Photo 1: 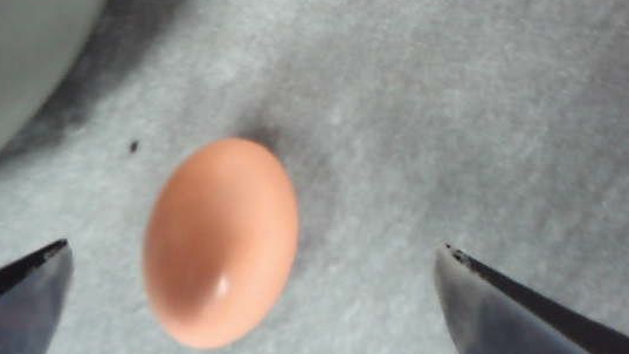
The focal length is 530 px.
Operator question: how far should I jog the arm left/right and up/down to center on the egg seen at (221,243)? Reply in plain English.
1.1 cm to the left and 0.1 cm up should do it.
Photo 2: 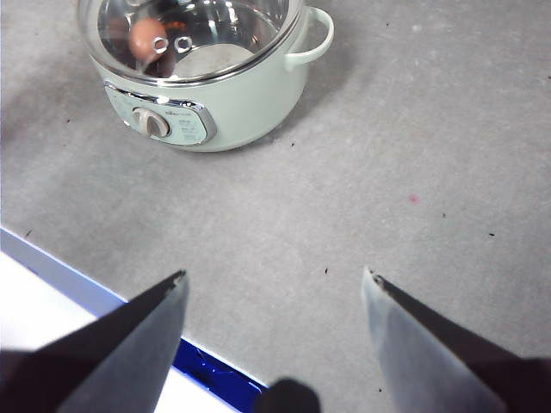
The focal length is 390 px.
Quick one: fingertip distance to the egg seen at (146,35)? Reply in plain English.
The gap is 41.6 cm.
